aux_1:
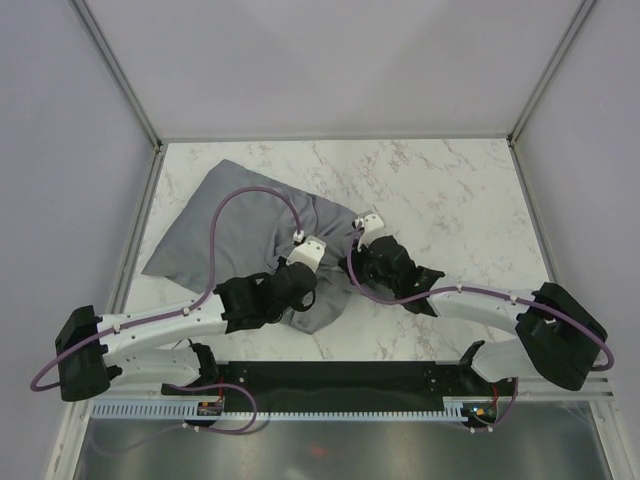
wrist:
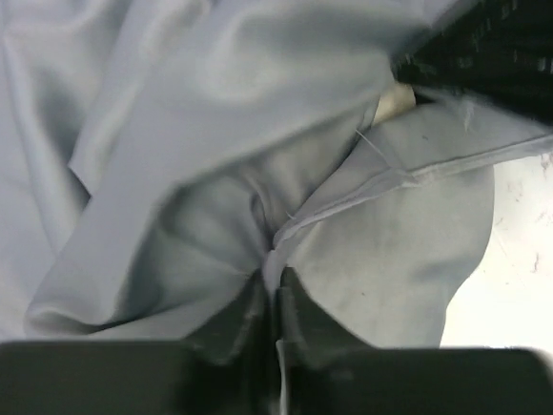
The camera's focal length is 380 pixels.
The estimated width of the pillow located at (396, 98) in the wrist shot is 1.2 centimeters.
